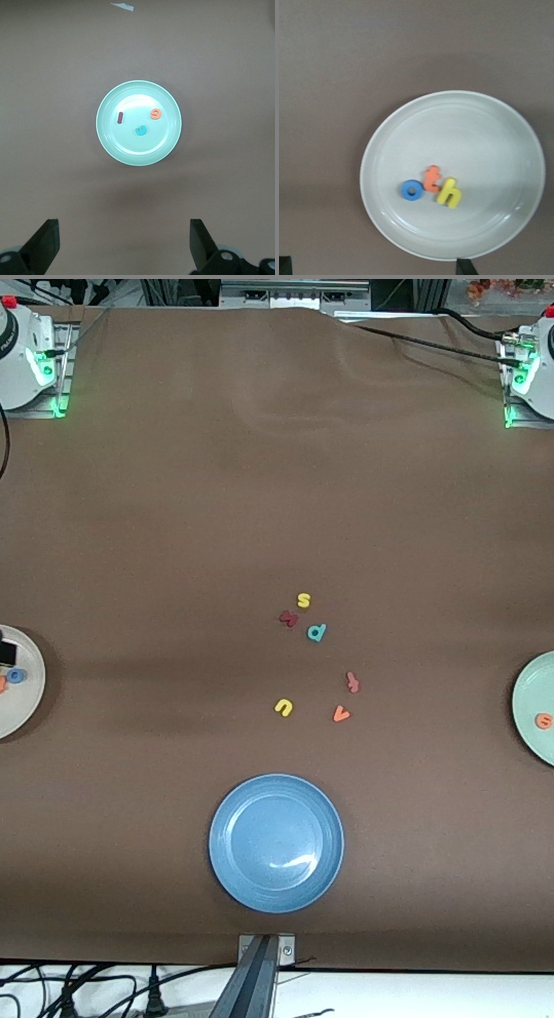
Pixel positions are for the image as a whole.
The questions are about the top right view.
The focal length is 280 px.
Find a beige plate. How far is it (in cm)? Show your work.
Location: (487, 133)
Opposite edges: (359, 187), (544, 164)
Apparent size = sqrt((544 - 359)**2 + (187 - 164)**2) = 186 px
Real size ~ 19.8 cm
Distance from the camera = focal length * real size / apparent size = 280 * 19.8 / 186 = 29.8 cm
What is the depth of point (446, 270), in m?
0.36
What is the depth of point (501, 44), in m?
0.28
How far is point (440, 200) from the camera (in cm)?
32.3
